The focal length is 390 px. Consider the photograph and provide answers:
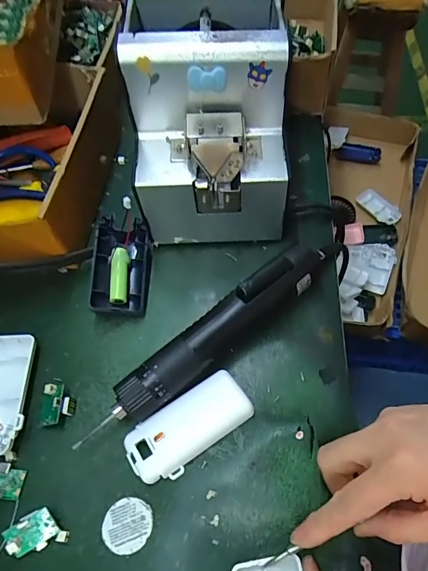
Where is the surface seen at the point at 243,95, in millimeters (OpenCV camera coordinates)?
(24, -145, 317)

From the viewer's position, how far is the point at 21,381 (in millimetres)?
312

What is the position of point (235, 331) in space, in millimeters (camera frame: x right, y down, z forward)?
(18, 38, 311)

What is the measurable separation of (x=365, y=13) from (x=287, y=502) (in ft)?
3.702

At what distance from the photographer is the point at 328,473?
0.239 meters

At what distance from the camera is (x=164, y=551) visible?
0.249m

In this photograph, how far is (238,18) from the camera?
34.5cm

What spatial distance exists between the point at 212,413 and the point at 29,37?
33.5cm

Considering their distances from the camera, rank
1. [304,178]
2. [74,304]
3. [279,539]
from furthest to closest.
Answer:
1. [304,178]
2. [74,304]
3. [279,539]

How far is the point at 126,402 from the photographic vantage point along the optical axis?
28.3cm

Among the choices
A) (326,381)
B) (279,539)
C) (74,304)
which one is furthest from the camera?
(74,304)

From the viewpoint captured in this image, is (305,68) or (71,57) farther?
(71,57)

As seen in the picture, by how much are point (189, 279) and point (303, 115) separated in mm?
241

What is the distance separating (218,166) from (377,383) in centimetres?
32.6

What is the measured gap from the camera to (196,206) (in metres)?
0.338

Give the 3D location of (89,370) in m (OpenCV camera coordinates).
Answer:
(-0.101, 0.071, 0.325)

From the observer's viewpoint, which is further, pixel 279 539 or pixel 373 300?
pixel 373 300

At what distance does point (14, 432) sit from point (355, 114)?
2.918ft

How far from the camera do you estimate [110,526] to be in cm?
26.1

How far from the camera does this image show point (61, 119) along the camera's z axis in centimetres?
47.4

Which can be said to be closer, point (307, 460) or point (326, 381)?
point (307, 460)

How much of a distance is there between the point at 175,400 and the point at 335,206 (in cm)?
65.9

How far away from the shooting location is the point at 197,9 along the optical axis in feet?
1.124
